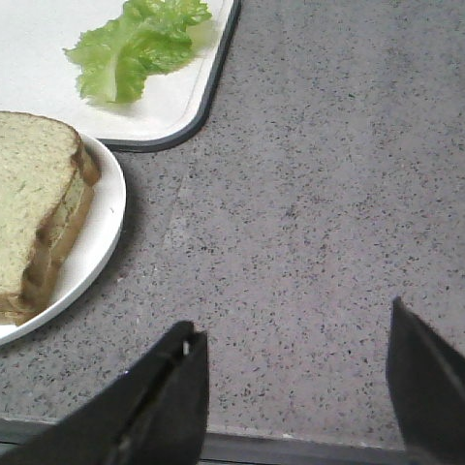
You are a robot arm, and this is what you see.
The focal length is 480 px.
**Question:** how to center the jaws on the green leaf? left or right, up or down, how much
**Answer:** Left by 13.3 cm; up by 6.9 cm.

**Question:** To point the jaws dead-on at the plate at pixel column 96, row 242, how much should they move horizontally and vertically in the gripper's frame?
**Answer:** Left by 12.9 cm; down by 5.3 cm.

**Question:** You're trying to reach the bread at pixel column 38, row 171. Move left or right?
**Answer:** Left.

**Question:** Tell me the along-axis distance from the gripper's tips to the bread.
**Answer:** 20.3 cm.

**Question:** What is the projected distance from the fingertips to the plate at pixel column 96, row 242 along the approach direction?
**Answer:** 19.1 cm.

